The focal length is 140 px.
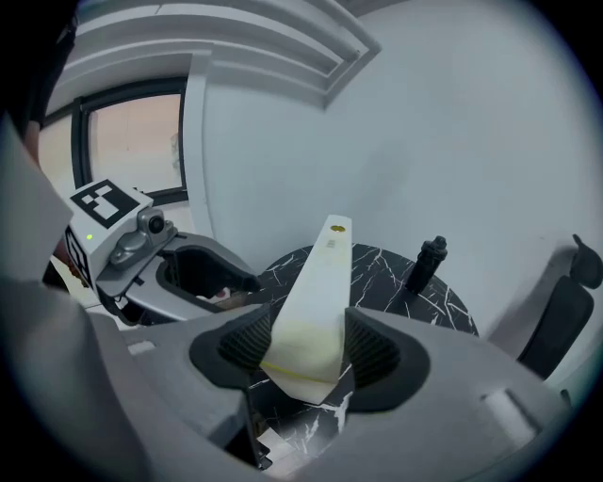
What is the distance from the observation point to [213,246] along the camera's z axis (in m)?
0.146

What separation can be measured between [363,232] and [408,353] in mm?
1140

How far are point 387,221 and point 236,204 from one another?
1087mm

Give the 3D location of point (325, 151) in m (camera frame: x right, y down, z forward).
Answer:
(0.199, -0.783, 1.153)

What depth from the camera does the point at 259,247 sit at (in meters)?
1.209

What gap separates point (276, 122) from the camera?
0.880m

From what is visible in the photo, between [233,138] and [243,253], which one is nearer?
[233,138]

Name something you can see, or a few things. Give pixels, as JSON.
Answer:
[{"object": "board", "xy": [316, 292]}]

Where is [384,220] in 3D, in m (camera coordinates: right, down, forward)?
(0.571, -0.121, 0.913)

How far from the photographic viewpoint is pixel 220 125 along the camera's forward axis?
0.705 m

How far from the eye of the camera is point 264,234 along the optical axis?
1188 mm

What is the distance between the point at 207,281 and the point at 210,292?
0.018 meters

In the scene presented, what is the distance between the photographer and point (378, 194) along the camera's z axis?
0.905 metres

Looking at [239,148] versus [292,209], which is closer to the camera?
[239,148]

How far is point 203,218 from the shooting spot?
834mm

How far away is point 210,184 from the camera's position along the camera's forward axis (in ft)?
2.733

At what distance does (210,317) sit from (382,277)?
1.921 ft

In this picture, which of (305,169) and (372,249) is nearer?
(372,249)
